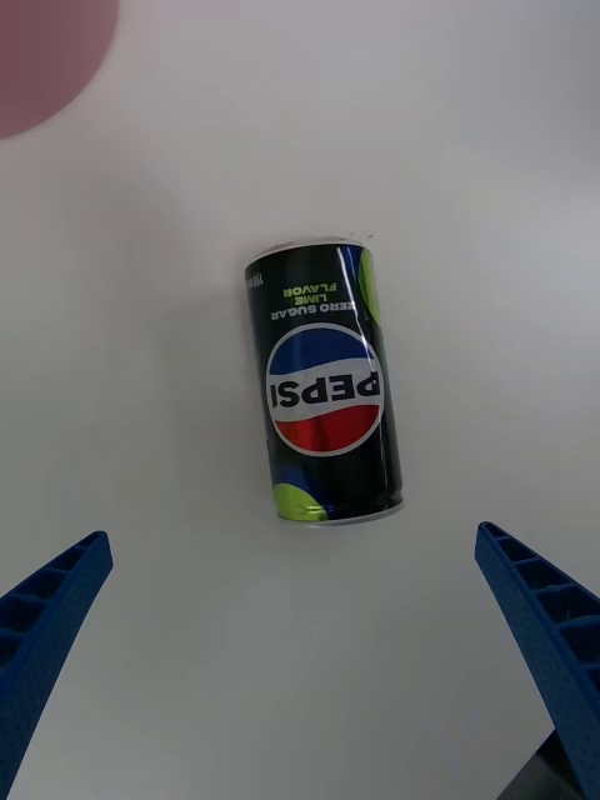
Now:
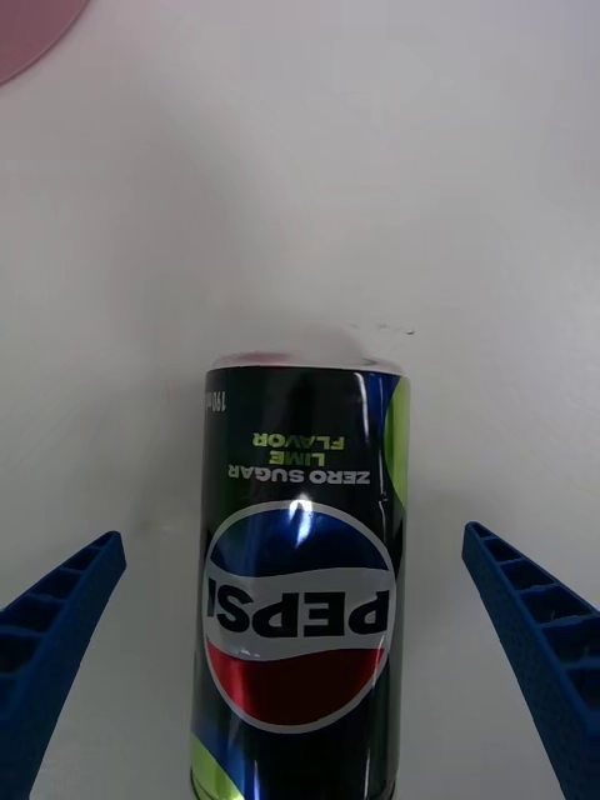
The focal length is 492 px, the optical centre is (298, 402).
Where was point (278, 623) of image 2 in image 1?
[316, 395]
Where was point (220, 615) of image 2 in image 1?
[281, 401]
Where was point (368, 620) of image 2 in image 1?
[367, 388]
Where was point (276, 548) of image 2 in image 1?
[308, 352]
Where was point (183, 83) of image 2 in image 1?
[183, 87]
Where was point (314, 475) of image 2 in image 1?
[322, 307]
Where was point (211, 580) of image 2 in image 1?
[272, 386]
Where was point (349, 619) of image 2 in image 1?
[356, 388]
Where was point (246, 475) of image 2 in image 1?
[283, 315]
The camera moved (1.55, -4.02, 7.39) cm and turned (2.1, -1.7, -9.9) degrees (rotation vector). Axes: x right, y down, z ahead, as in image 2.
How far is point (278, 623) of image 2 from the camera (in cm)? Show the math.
In image 1: (316, 395)
Lens distortion: small
Corrected for the turn = (316, 395) rotated by (-2.1, 1.7, 9.9) degrees = (330, 417)
Parallax in y = 417 - 623 = -206 px
Pixels from centre = 417 - 402 = 15 px
Depth = (focal length · move down - pixels from centre · move ahead) / parallax = (492 · (-4.02) - 15 · 7.39) / (-206) = (-1977.84 - 110.85) / (-206) = -2088.69 / (-206) = 10.1 cm
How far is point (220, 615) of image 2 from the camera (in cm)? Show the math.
In image 1: (281, 401)
Lens distortion: small
Corrected for the turn = (281, 401) rotated by (-2.1, 1.7, 9.9) degrees = (294, 417)
Parallax in y = 417 - 615 = -198 px
Pixels from centre = 417 - 402 = 15 px
Depth = (focal length · move down - pixels from centre · move ahead) / parallax = (492 · (-4.02) - 15 · 7.39) / (-198) = (-1977.84 - 110.85) / (-198) = -2088.69 / (-198) = 10.5 cm
